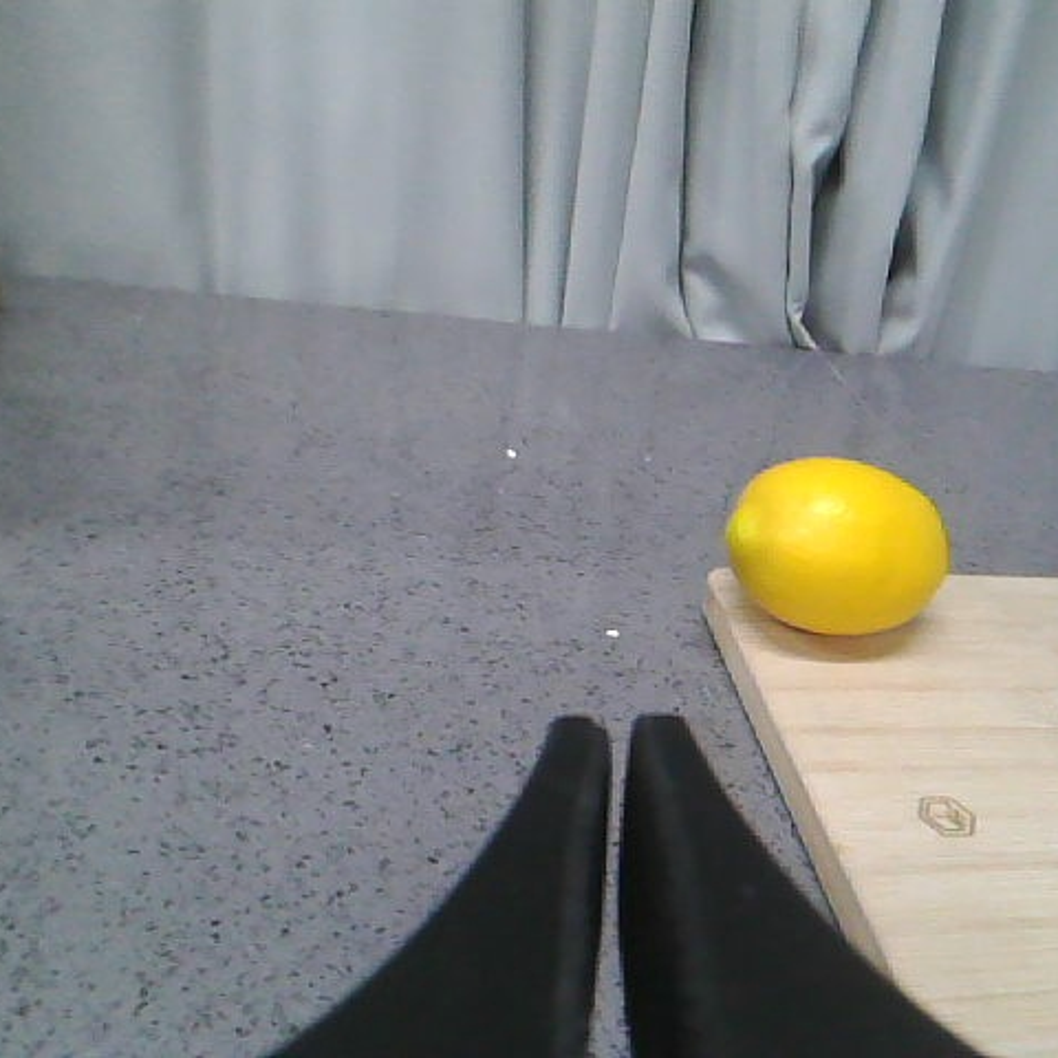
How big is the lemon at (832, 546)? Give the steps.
True size ≈ 7.9 cm
Opposite edges: (728, 546), (948, 546)
Size in the image = 948 - 728 = 220 px
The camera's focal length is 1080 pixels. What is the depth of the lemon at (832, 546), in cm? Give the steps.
Depth = focal length · true size / size in the image = 1080 · 7.9 / 220 = 38.8 cm
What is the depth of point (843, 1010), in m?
0.066
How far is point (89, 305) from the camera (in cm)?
64.1
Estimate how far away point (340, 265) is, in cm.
70.0
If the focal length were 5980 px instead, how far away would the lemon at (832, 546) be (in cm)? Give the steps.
Depth = focal length · true size / size in the image = 5980 · 7.9 / 220 = 214.7 cm
